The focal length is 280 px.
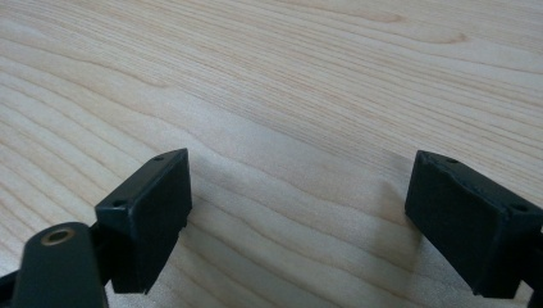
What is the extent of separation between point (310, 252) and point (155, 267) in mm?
49

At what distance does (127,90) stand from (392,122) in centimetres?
11.9

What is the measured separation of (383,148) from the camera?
0.112 meters

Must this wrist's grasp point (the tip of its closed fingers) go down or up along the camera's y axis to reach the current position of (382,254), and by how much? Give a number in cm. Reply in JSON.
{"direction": "down", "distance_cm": 2.8}

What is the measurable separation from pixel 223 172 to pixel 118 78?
0.072 meters

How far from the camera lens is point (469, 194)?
63mm

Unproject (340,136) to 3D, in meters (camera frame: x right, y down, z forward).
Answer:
(0.028, -0.007, 0.115)

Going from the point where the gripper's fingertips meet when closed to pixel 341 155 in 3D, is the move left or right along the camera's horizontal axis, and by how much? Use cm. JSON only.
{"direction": "right", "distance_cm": 1.9}

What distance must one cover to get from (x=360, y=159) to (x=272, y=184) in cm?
3.6

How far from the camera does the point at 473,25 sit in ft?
0.476

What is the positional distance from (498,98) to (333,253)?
4.08 inches

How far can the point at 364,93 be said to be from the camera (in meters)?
0.125

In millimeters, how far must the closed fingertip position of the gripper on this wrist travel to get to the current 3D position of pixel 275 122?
22

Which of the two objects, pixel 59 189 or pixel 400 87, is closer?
pixel 59 189

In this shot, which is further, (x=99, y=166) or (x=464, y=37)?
(x=464, y=37)

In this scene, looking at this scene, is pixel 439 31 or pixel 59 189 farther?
pixel 439 31

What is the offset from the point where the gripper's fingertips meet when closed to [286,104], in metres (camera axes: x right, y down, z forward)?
(-0.002, -0.028, 0.010)

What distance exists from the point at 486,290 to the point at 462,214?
0.054 ft

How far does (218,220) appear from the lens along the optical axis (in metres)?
0.100

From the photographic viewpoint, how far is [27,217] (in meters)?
0.101

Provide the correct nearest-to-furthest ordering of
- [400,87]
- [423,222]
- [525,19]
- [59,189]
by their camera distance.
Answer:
1. [423,222]
2. [59,189]
3. [400,87]
4. [525,19]

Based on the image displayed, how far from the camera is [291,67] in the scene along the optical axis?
133 millimetres

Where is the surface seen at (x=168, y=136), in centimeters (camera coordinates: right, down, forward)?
(-4.3, -0.7, 11.6)

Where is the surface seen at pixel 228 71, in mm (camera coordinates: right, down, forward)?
(-20, -39, 132)

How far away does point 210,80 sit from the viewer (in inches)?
5.11

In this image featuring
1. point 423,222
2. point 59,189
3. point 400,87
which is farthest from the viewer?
point 400,87

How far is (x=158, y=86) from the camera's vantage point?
0.128 m
